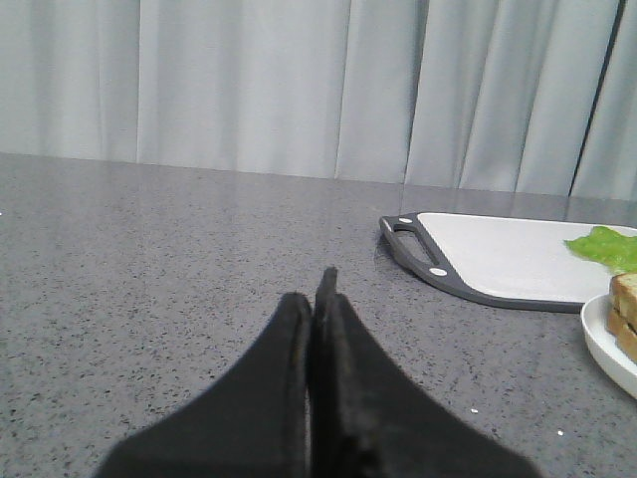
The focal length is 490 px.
- the spot at pixel (x=346, y=358)-to-board located at (x=498, y=254) depth gap (centimetres): 40.6
- less depth (the spot at pixel (x=230, y=292) vs the spot at pixel (x=119, y=27)): spot at pixel (x=230, y=292)
- estimated 3D distance, the spot at pixel (x=119, y=27) to the board located at (x=498, y=254) (centimetres): 59.9
- depth at the spot at pixel (x=185, y=126) (centimetres): 76.0
- nearer item, the spot at pixel (x=441, y=280) vs the spot at pixel (x=144, y=328): spot at pixel (x=144, y=328)
- distance from camera to the spot at pixel (x=30, y=450) (centimetres): 21.8
- direct distance the spot at pixel (x=30, y=450)–the spot at pixel (x=185, y=126) (centimetres): 60.0
